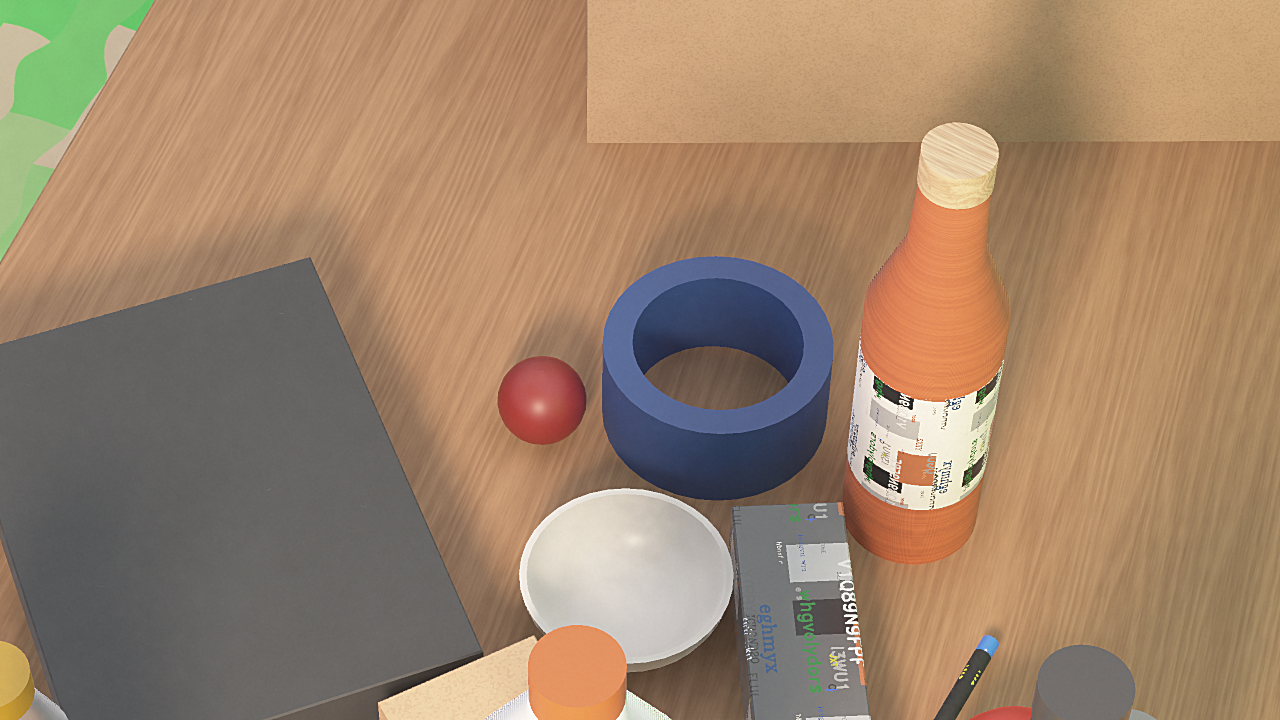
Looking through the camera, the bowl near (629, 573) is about 1.3 meters away.
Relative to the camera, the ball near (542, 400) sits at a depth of 1.3 meters.
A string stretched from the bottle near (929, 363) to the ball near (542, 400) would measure 0.2 meters.
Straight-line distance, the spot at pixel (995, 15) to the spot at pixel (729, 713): 0.4 meters.
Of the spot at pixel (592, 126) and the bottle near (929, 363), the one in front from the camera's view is the bottle near (929, 363).
